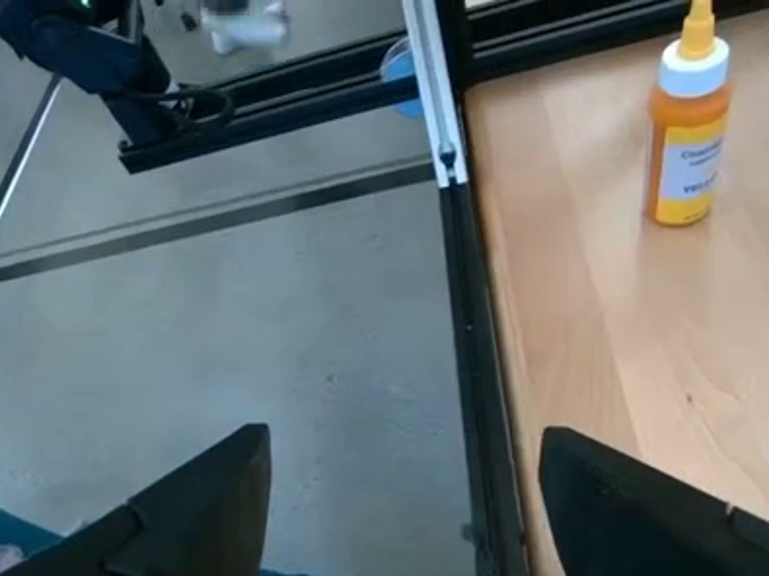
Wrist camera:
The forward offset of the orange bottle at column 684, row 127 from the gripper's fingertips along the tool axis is 22.0 centimeters.
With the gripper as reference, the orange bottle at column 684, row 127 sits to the right.
